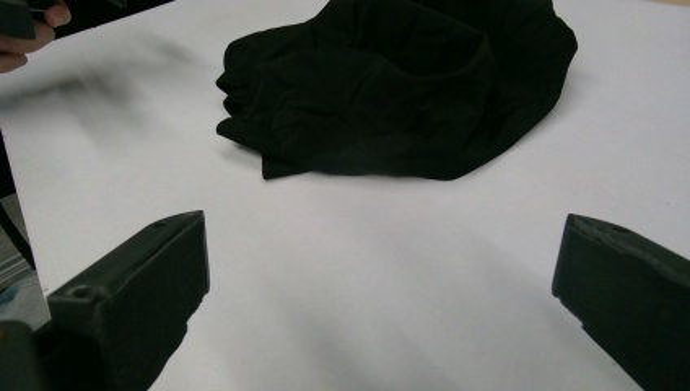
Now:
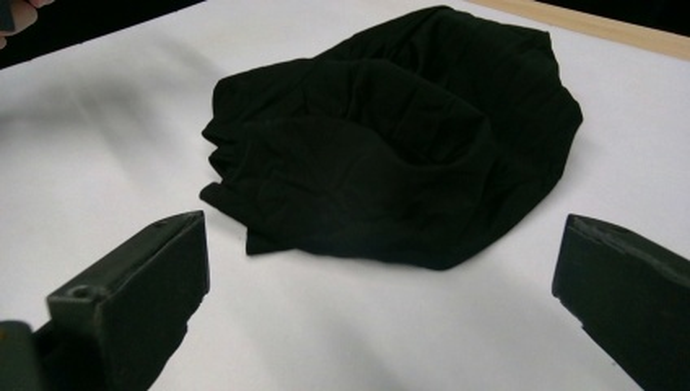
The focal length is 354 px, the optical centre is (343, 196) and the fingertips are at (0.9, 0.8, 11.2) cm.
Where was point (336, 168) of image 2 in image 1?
[345, 90]
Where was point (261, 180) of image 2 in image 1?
[274, 112]
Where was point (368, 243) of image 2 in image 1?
[379, 154]
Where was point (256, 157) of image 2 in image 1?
[269, 92]
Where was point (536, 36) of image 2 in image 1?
out of view
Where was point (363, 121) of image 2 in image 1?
[370, 48]
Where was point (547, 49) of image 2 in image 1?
out of view
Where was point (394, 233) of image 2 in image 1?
[403, 143]
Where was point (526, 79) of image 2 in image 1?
[521, 10]
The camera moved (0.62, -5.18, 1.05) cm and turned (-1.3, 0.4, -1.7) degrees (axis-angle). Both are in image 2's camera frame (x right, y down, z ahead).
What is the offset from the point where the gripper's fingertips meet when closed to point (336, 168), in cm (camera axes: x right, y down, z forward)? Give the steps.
In image 1: (345, 90)
Lens distortion: small
With the camera's turn undone = (345, 90) rotated by (1.3, -0.4, 1.7) degrees = (346, 81)
Shift in y = 81 - 168 = -87 px
Pixels from centre = 81 - 196 = -115 px
Depth = (focal length * move down - pixels from centre * move ahead) / shift = (354 * (-5.18) - (-115) * 1.05) / (-87) = (-1833.72 - (-120.75)) / (-87) = -1712.97 / (-87) = 19.7 cm
Right of the camera = (x - centre x) * depth / focal length = (336 - 343) * 19.7 / 354 = -0.4 cm
Down from the camera = (y - centre y) * depth / focal length = (168 - 196) * 19.7 / 354 = -1.6 cm
Offset = (right, down, depth) - fingertips = (-0.4, -1.6, 19.7) - (0.9, 0.8, 11.2) = (-1.3, -2.4, 8.5) cm
Between the fingers? no
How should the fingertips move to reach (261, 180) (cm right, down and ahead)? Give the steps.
In image 1: (274, 112)
Lens distortion: small
With the camera's turn undone = (274, 112) rotated by (1.3, -0.4, 1.7) degrees = (274, 101)
Shift in y = 101 - 180 = -79 px
Pixels from centre = 101 - 196 = -95 px
Depth = (focal length * move down - pixels from centre * move ahead) / shift = (354 * (-5.18) - (-95) * 1.05) / (-79) = (-1833.72 - (-99.75)) / (-79) = -1733.97 / (-79) = 21.9 cm
Right of the camera = (x - centre x) * depth / focal length = (261 - 343) * 21.9 / 354 = -5.1 cm
Down from the camera = (y - centre y) * depth / focal length = (180 - 196) * 21.9 / 354 = -1.0 cm
Offset = (right, down, depth) - fingertips = (-5.1, -1.0, 21.9) - (0.9, 0.8, 11.2) = (-6.0, -1.8, 10.7) cm
Between the fingers? no
